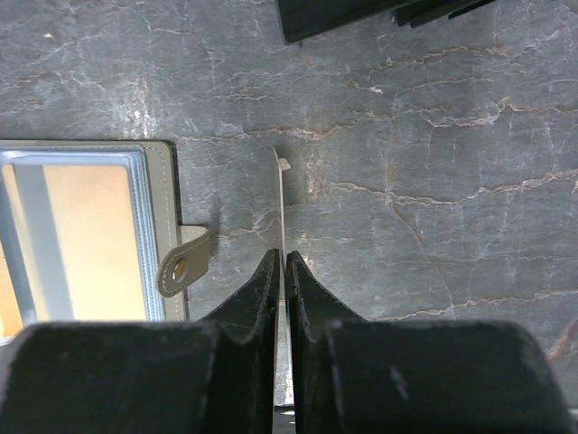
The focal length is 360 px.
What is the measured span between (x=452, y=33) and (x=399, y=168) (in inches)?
2.54

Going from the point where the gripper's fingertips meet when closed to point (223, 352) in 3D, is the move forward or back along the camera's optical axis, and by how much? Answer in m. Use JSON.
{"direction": "back", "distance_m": 0.109}

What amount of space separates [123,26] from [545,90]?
19.7cm

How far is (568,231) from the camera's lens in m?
0.196

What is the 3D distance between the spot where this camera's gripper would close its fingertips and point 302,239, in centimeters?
3.7

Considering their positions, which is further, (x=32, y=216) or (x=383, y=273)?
(x=383, y=273)

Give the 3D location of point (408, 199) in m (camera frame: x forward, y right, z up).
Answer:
(0.182, 0.063, 0.010)

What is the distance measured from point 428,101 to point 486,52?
0.033 metres

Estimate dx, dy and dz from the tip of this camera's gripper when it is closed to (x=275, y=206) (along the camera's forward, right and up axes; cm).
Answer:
(2.9, -0.4, 2.3)

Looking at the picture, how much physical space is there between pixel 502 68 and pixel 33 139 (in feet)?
0.720

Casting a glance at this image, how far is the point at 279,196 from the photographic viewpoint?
6.96 inches

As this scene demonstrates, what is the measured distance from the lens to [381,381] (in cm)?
3.1

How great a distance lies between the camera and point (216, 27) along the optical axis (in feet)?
0.494

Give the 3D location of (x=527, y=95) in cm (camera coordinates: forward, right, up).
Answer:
(17.0, 11.7, 6.0)

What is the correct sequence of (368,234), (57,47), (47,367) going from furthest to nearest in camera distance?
1. (368,234)
2. (57,47)
3. (47,367)

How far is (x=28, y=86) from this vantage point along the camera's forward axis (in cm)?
15.2

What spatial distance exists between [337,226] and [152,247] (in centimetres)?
9.5

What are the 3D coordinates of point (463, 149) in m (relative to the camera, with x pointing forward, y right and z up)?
(0.176, 0.088, 0.034)

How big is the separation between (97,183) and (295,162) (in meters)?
0.092

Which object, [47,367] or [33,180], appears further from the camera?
[33,180]

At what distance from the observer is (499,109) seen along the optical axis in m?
0.171

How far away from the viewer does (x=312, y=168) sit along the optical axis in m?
0.173

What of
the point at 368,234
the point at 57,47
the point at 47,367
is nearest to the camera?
the point at 47,367

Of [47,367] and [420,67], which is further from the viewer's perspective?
[420,67]

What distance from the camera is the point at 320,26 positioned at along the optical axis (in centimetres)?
11.6

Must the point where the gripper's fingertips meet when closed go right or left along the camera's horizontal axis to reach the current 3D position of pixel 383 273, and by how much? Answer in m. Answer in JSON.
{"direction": "right", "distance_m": 0.055}

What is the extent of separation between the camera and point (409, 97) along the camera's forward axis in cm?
16.6
